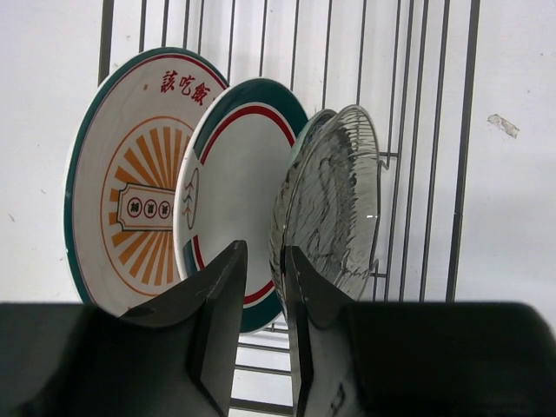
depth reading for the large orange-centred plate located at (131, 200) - 20.5cm
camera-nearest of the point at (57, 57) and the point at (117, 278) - the point at (117, 278)
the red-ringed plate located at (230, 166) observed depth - 22.1cm
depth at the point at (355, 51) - 33.0cm
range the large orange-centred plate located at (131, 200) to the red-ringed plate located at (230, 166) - 6.4cm
